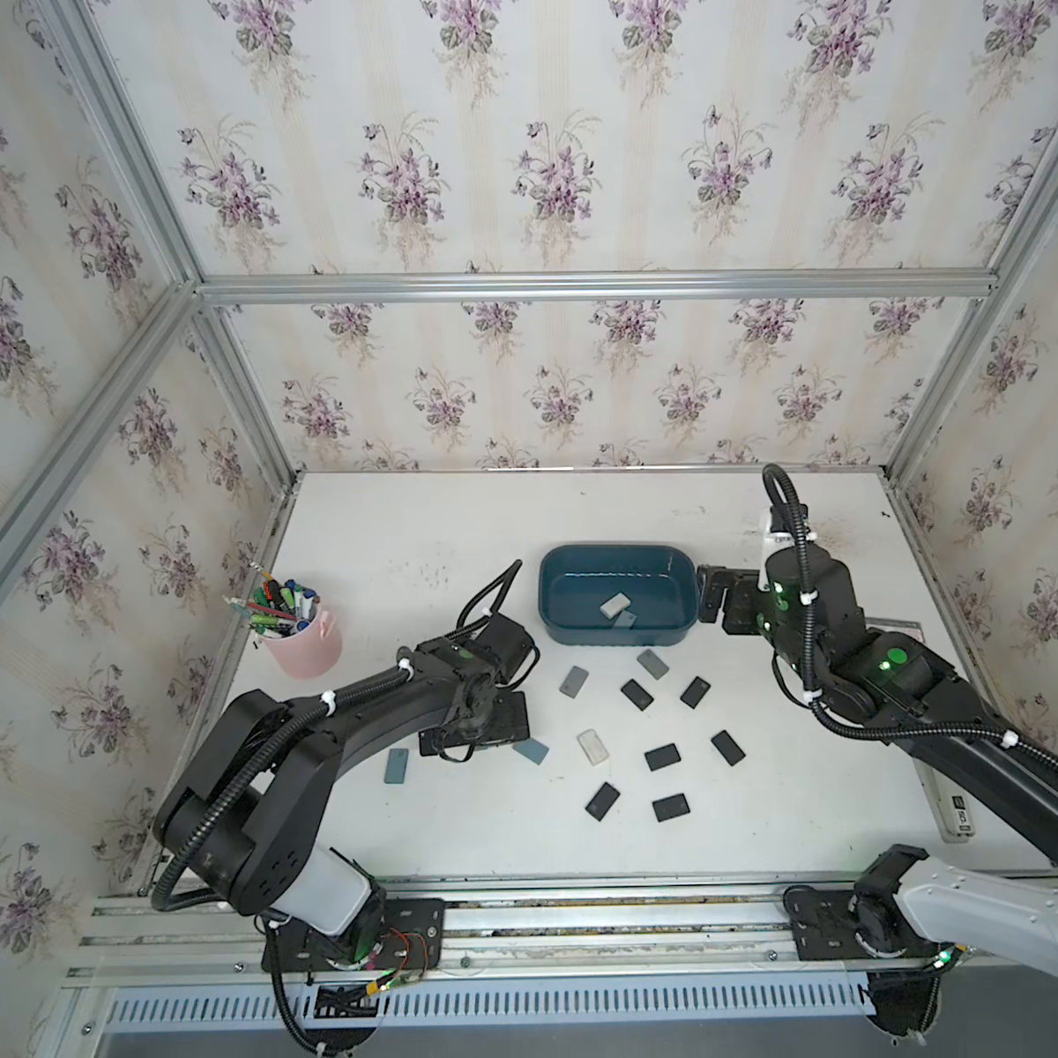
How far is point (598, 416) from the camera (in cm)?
117.6
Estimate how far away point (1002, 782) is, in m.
0.464
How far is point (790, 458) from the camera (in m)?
1.252
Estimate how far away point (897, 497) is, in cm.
125.6
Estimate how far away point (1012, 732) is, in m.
0.467
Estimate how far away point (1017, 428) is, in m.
0.963
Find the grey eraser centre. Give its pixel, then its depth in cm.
(574, 679), 94.8 cm
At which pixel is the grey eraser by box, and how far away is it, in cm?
(651, 664), 96.4 cm
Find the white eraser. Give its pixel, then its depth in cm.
(589, 741), 88.5 cm
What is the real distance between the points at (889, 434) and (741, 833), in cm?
78.9
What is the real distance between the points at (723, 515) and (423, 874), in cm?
73.7
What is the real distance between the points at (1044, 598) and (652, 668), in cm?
56.1
